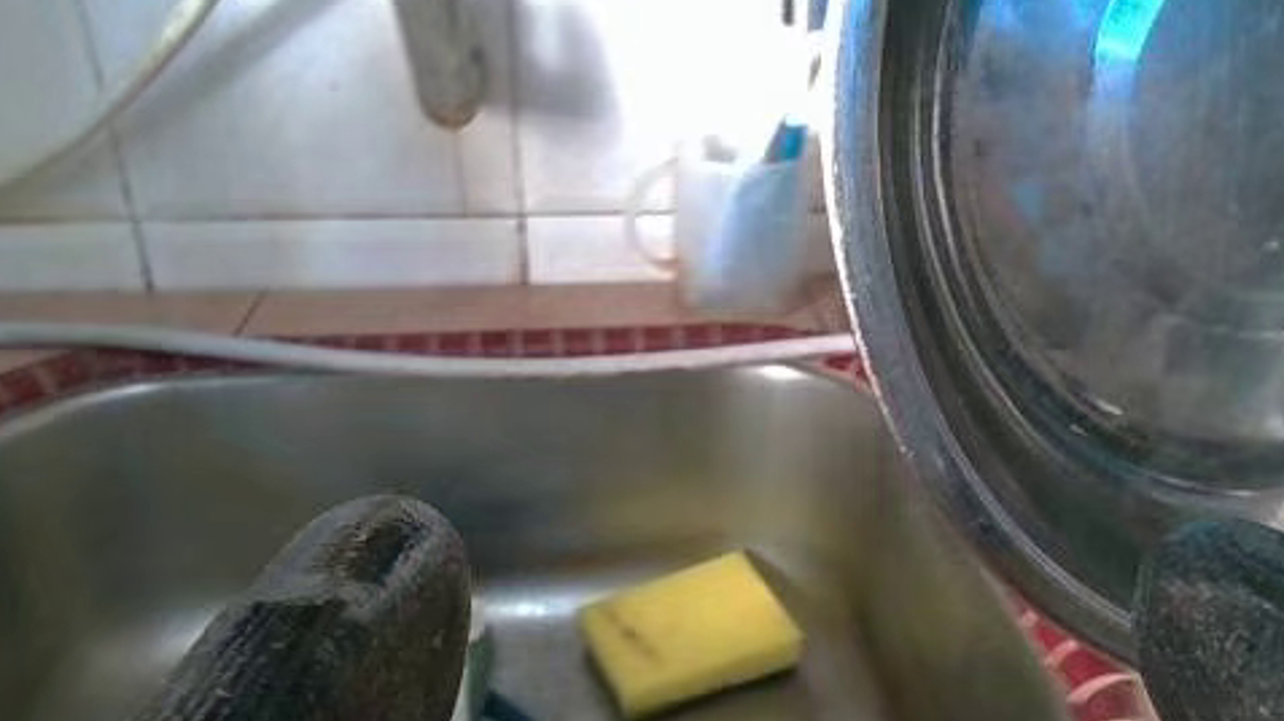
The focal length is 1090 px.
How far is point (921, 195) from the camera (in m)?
0.136
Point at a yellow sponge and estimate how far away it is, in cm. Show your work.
Location: (706, 628)
Edge pixels: (600, 667), (778, 604)
Size in the image = √((778 − 600)² + (667 − 604)²) = 189 px
Physical size ≈ 9.4 cm
Distance = focal length × physical size / size in the image = 1090 × 9.4 / 189 = 54.2 cm
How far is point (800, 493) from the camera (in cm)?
54.9
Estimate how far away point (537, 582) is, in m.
0.567
